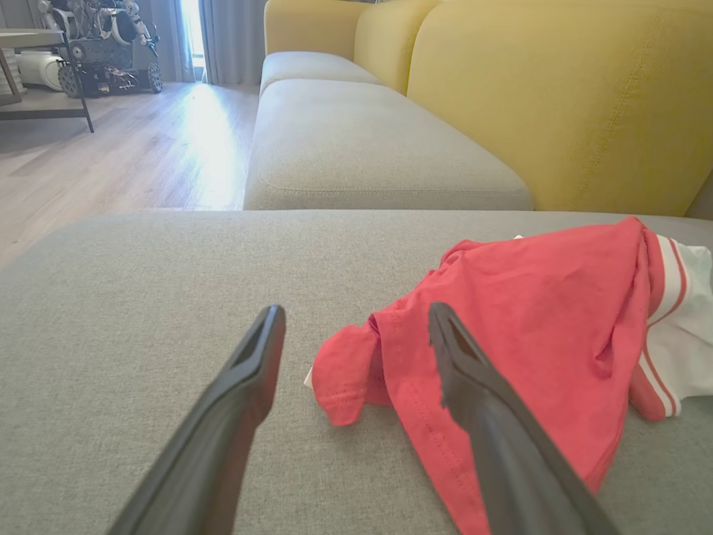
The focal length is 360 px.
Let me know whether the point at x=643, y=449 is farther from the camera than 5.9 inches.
yes
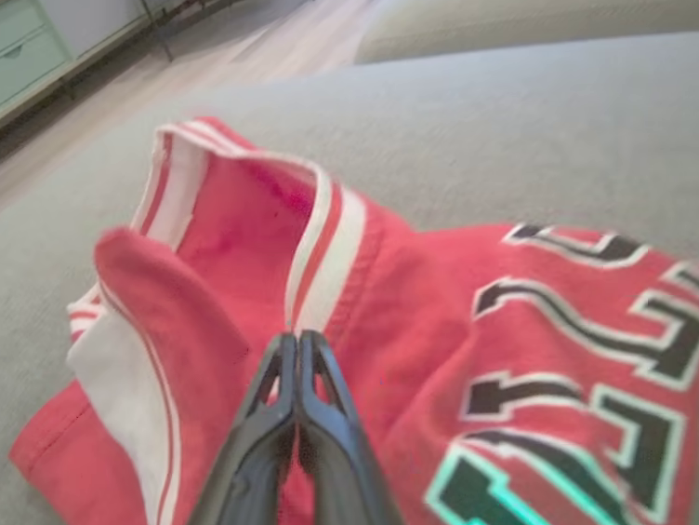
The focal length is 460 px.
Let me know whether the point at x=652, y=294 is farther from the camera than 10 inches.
no
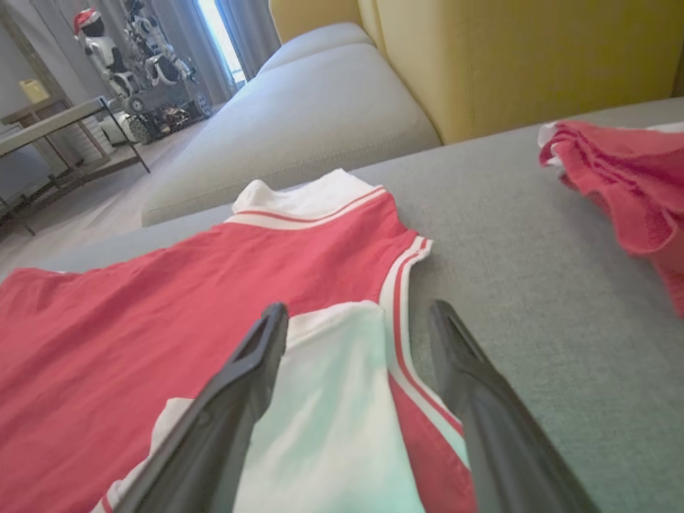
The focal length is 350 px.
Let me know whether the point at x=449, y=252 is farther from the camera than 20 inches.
no
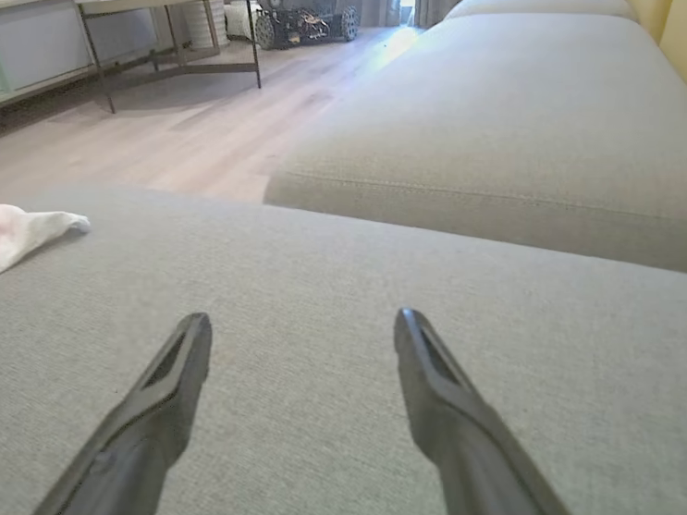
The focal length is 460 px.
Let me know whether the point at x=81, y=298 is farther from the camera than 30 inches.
no
